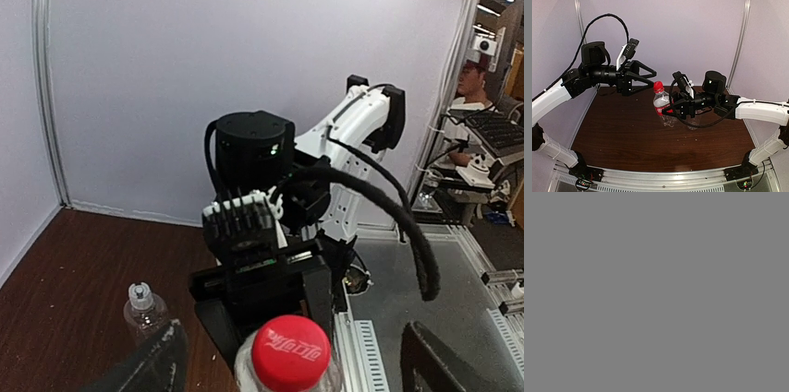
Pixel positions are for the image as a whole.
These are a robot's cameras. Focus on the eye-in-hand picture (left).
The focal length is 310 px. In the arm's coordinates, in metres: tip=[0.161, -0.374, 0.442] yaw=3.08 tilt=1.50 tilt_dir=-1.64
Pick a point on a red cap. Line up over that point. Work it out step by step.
Red cap: at (291, 351)
Where the gripper would land: (290, 359)
Error right in the image ≈ 0.001 m
Error up in the image ≈ 0.003 m
Image right, in the arm's axes = (cos(yaw), sin(yaw)) = (cos(3.08), sin(3.08)) = (-0.998, 0.062)
Image up, in the arm's axes = (-sin(yaw), cos(yaw)) = (-0.062, -0.998)
Move = error right × image right + error up × image up = 0.001 × (-0.998, 0.062) + 0.003 × (-0.062, -0.998) = (-0.001, -0.003) m
Goal = tip + move = (0.161, -0.374) + (-0.001, -0.003) = (0.160, -0.377) m
Length of the move = √((-0.001)² + (-0.003)²) = 0.003 m
Lined up before the move (within 0.02 m)? 0.003 < 0.02, so yes
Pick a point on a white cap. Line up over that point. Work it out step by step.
White cap: at (140, 295)
Where the gripper would land: (290, 359)
Error right in the image ≈ -0.181 m
Error up in the image ≈ 0.189 m
Image right, in the arm's axes = (cos(yaw), sin(yaw)) = (cos(3.08), sin(3.08)) = (-0.998, 0.062)
Image up, in the arm's axes = (-sin(yaw), cos(yaw)) = (-0.062, -0.998)
Move = error right × image right + error up × image up = -0.181 × (-0.998, 0.062) + 0.189 × (-0.062, -0.998) = (0.169, -0.200) m
Goal = tip + move = (0.161, -0.374) + (0.169, -0.200) = (0.330, -0.574) m
Length of the move = √(0.169² + (-0.200)²) = 0.262 m
Lined up before the move (within 0.02 m)? 0.262 ≥ 0.02, so no
